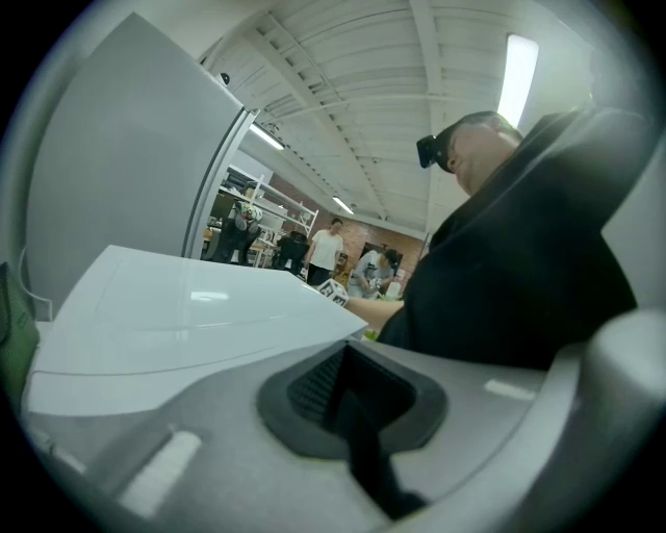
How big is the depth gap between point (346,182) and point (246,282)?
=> Around 3.36m
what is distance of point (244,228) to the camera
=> Around 1.52m
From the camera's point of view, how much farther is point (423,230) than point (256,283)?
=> Around 3.69m
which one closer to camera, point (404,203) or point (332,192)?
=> Point (404,203)
